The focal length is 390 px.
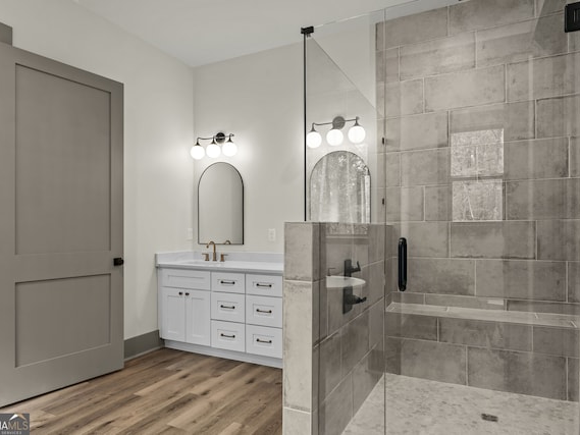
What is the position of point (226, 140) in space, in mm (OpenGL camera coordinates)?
(-650, 798, -3981)

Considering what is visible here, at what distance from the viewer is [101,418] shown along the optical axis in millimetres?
2271

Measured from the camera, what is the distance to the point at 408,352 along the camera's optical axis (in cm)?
172

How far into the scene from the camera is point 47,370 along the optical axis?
259 centimetres

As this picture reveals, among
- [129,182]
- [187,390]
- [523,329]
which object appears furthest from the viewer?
[129,182]

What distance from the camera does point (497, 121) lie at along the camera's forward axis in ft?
5.16

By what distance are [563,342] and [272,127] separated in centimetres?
292

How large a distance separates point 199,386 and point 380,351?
5.26 feet

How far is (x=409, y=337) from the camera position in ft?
5.64

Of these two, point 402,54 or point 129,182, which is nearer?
point 402,54

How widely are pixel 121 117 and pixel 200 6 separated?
42.6 inches

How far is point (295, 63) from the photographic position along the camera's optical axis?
3.67 metres

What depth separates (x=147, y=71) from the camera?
3.63 m

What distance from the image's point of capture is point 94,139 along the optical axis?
2951 millimetres

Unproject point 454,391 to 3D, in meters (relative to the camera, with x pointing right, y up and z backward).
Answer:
(0.69, -0.73, -1.62)

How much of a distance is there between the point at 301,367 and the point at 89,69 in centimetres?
292

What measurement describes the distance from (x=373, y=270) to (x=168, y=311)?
2.52 meters

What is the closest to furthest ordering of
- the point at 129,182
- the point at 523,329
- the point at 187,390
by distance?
the point at 523,329
the point at 187,390
the point at 129,182

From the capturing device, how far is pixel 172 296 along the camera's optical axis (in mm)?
3613

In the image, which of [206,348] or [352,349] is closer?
[352,349]

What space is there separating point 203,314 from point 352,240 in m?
2.16

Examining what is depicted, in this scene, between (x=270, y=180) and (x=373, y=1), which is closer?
(x=373, y=1)

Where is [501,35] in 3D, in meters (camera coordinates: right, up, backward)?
(0.86, 0.74, -1.57)
